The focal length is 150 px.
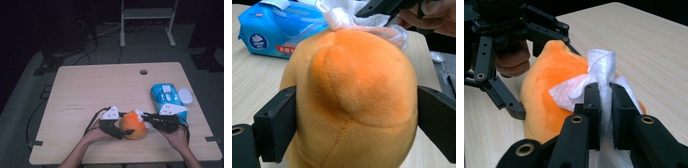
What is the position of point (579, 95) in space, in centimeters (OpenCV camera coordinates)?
(0.3, 0.7, 9.9)

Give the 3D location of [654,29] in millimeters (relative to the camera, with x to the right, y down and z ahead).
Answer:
(234, -161, 433)

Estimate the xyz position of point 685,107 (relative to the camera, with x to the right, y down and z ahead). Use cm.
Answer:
(17.7, 3.8, 23.2)

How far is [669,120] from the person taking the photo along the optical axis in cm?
21.9

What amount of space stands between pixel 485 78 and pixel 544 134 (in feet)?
0.248

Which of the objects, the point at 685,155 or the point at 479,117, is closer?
the point at 685,155

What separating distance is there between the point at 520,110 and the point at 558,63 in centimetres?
4.8

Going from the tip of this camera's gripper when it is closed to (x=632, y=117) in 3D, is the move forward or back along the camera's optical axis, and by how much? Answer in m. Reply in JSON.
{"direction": "back", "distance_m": 0.041}

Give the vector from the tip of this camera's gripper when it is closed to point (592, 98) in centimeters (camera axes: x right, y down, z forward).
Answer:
(-0.9, 0.1, -3.3)

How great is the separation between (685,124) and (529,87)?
225mm

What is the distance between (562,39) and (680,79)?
0.243 metres

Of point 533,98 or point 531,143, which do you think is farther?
point 533,98

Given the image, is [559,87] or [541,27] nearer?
[559,87]

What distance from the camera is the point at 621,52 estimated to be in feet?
1.179

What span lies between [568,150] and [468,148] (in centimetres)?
23.2

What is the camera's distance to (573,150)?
0.050 metres

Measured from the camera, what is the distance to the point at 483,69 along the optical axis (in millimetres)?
139

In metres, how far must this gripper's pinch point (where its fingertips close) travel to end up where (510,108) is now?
0.073

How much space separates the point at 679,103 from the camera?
0.785 feet

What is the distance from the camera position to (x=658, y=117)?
0.223 metres

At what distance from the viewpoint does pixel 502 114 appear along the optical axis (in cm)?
25.7

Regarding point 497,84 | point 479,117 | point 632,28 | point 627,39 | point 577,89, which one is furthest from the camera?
point 632,28

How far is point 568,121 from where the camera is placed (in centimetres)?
6.6

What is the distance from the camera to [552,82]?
0.119m

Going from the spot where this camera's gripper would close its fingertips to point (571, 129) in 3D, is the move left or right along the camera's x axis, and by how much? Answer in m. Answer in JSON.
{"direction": "left", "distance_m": 0.019}

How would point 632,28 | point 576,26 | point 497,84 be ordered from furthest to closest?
point 576,26, point 632,28, point 497,84

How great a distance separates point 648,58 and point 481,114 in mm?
344
